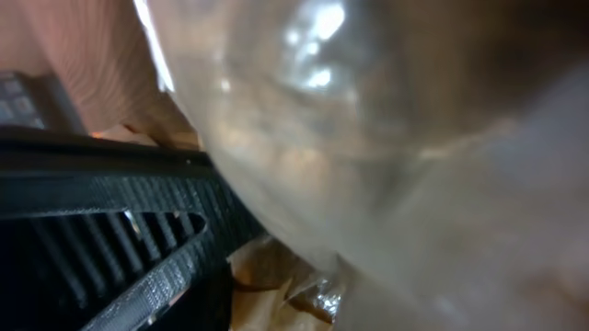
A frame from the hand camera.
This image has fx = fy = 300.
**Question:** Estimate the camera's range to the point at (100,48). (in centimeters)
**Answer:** 21 centimeters

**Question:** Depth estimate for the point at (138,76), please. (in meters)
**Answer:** 0.17 meters

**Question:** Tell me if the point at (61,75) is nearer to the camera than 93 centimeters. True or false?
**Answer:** true

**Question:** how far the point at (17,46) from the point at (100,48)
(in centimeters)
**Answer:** 39 centimeters

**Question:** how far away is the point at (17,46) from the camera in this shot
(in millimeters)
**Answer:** 449 millimeters

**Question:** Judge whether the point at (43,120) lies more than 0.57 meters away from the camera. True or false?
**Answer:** false

